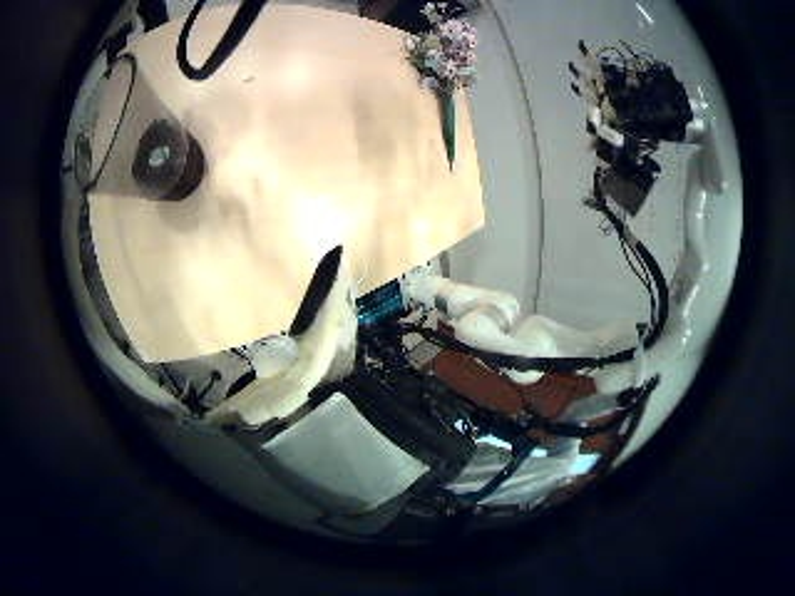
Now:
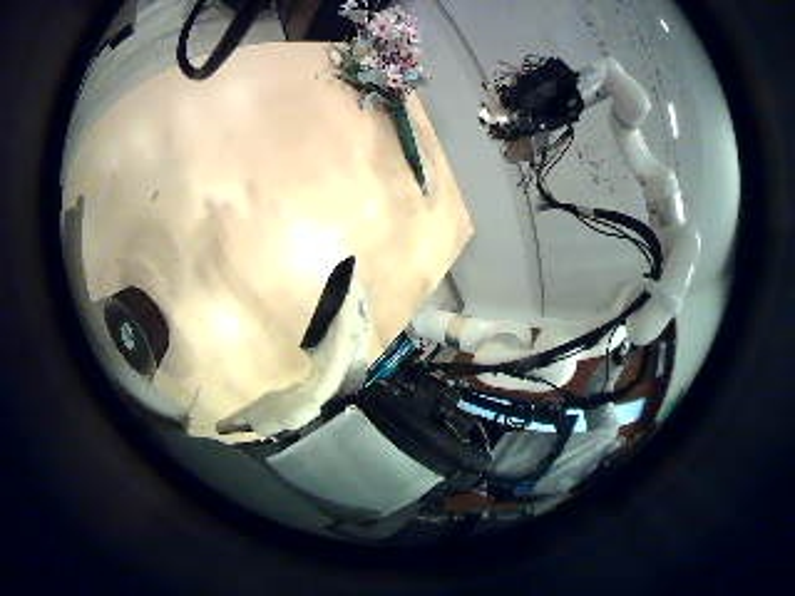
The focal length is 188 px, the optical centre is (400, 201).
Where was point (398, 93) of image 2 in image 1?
[450, 83]
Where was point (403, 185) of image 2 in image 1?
[434, 157]
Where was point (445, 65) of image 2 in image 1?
[495, 81]
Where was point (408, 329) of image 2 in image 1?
[401, 280]
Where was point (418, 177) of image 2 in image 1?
[449, 154]
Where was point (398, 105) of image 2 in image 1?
[448, 93]
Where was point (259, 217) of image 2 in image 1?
[325, 126]
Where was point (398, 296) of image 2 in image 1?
[405, 242]
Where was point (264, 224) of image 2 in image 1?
[326, 133]
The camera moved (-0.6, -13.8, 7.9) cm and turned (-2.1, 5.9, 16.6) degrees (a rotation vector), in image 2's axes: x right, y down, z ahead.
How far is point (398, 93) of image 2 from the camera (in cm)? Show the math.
Match in image 1: (450, 83)
Lens distortion: too large to triangulate
Depth by eye ≈ 44.9 cm
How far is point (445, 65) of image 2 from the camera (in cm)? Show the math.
Match in image 1: (495, 81)
Lens distortion: too large to triangulate
Depth by eye ≈ 86.4 cm
